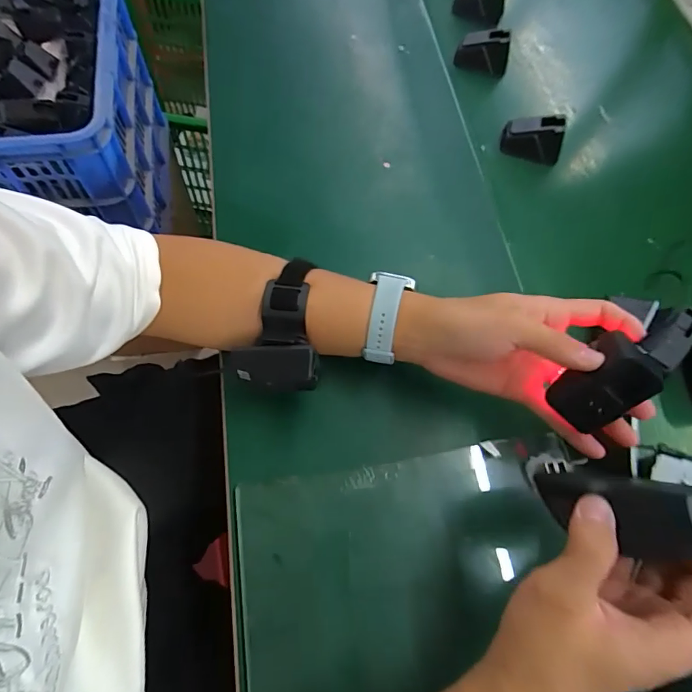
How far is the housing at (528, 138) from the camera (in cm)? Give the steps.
Opposite edges: (499, 140), (563, 140)
Physical size ≈ 7.3 cm
Size in the image = 563 - 499 = 64 px
Focal length ≈ 450 px
Depth = focal length × physical size / size in the image = 450 × 7.3 / 64 = 51.3 cm
